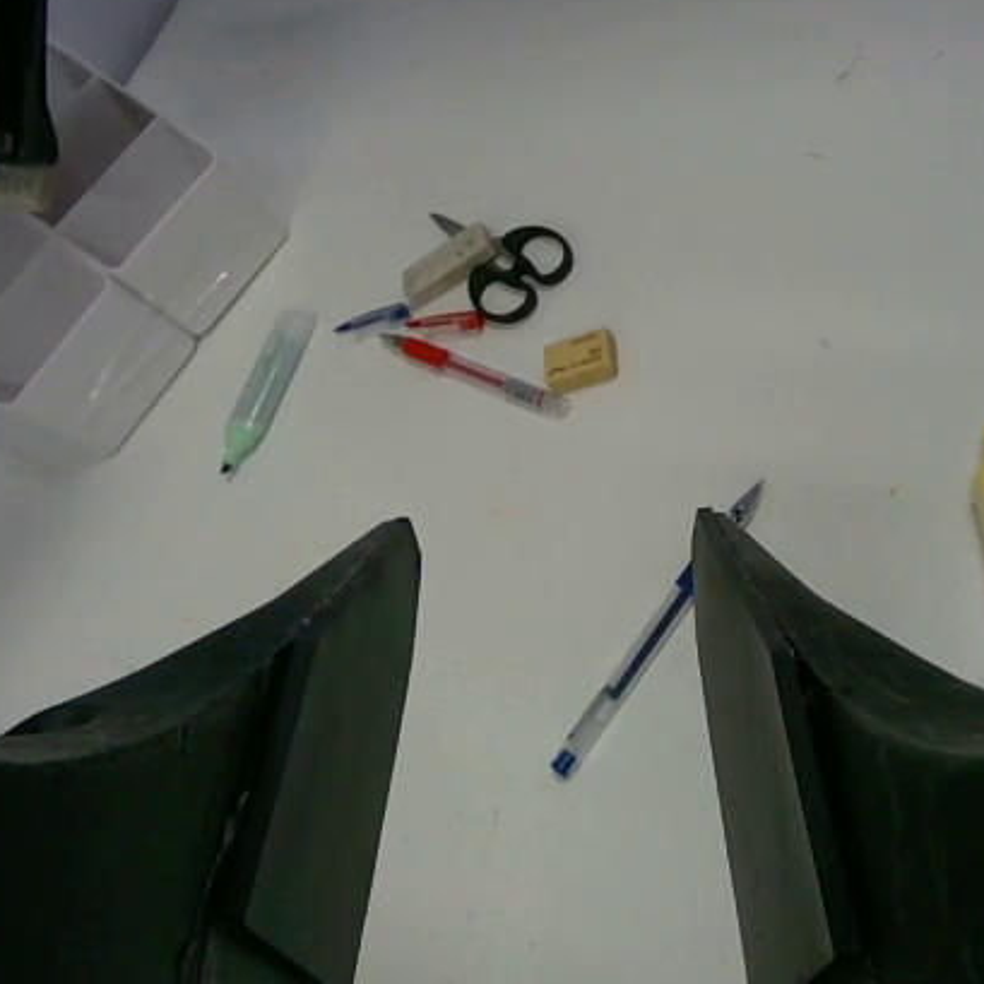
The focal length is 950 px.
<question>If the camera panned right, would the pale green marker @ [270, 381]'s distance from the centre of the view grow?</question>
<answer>Yes.</answer>
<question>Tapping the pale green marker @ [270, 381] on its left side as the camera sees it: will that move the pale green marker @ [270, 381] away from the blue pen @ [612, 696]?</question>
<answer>No.</answer>
